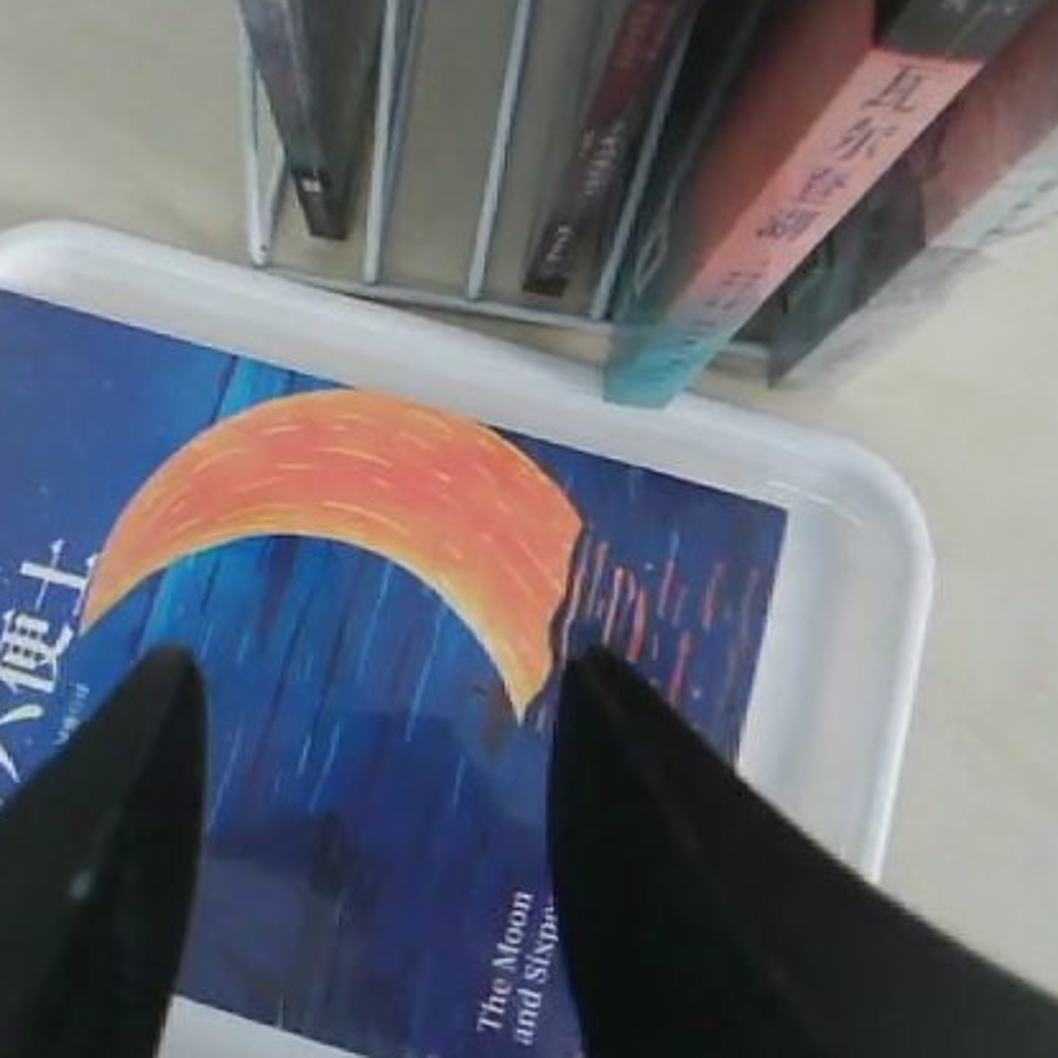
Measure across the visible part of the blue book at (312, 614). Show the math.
Physical span: about 14.6 cm
Endpoints: (189, 995), (384, 396)
Apparent span = sqrt((384 - 189)^2 + (995 - 396)^2) = 630 px
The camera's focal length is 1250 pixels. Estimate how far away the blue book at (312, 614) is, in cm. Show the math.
Depth = focal length * physical span / apparent span = 1250 * 14.6 / 630 = 29.0 cm
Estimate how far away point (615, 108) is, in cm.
24.1
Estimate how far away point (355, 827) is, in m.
0.292
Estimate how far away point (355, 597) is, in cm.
30.6
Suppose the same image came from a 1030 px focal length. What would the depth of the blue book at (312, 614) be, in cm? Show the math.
Depth = focal length * physical span / apparent span = 1030 * 14.6 / 630 = 23.9 cm
